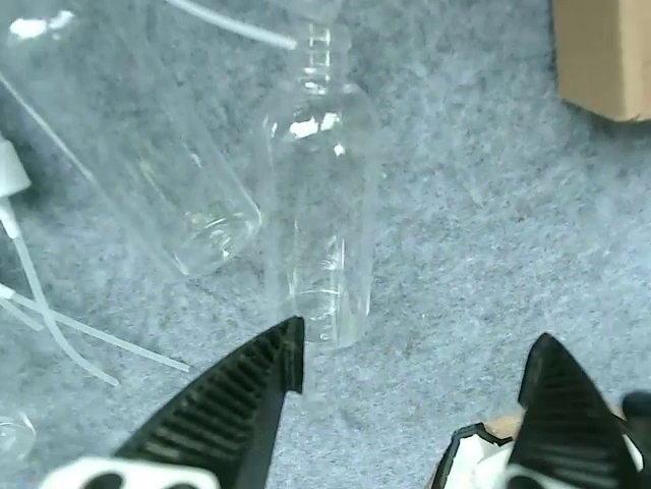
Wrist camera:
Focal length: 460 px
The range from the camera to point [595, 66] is 5.4 in.
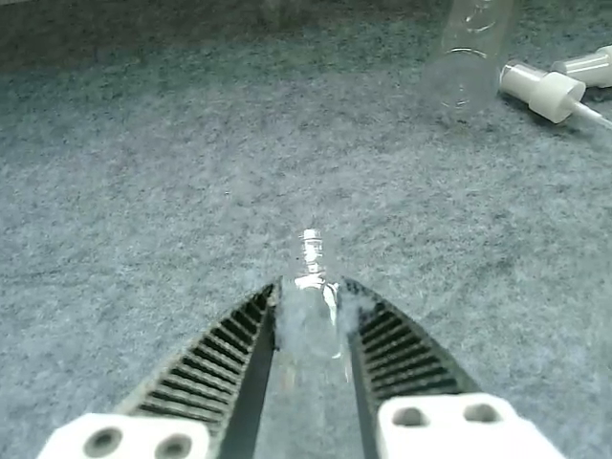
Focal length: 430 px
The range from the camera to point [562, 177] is 8.6 in.
